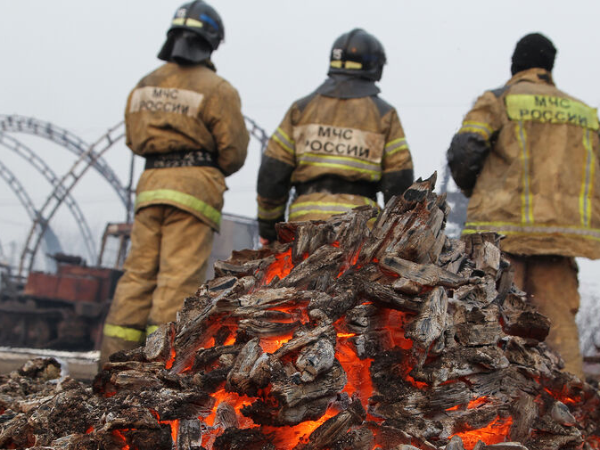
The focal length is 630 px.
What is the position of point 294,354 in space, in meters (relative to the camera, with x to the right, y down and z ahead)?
(-0.02, 0.37, 1.82)

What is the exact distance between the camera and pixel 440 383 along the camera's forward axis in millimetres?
1922

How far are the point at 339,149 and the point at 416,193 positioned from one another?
6.71 ft

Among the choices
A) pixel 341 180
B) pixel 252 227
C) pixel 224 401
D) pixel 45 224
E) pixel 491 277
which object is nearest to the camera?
pixel 224 401

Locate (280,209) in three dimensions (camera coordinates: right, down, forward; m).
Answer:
(-0.14, -0.11, 4.54)

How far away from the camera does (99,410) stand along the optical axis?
1.93 metres

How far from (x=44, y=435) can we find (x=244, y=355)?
0.63 m

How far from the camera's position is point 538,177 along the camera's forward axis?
4188 millimetres

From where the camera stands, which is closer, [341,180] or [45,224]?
[341,180]

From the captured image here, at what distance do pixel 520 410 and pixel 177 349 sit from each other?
1151mm

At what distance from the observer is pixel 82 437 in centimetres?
180

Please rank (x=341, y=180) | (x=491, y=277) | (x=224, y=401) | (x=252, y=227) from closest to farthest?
(x=224, y=401)
(x=491, y=277)
(x=341, y=180)
(x=252, y=227)

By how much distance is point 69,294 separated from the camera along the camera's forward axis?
40.3 feet

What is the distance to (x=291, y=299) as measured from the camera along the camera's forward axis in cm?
202

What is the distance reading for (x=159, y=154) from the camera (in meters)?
4.57

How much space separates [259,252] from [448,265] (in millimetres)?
779

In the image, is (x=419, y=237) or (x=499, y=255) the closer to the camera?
(x=419, y=237)

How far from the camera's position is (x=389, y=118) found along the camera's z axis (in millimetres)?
4341

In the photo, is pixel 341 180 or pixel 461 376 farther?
pixel 341 180

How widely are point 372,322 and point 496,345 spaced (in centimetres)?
49

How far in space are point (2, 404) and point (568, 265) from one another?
3502 mm

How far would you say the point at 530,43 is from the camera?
450 centimetres

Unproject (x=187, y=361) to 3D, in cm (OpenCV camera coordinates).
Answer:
(-36, 44, 206)
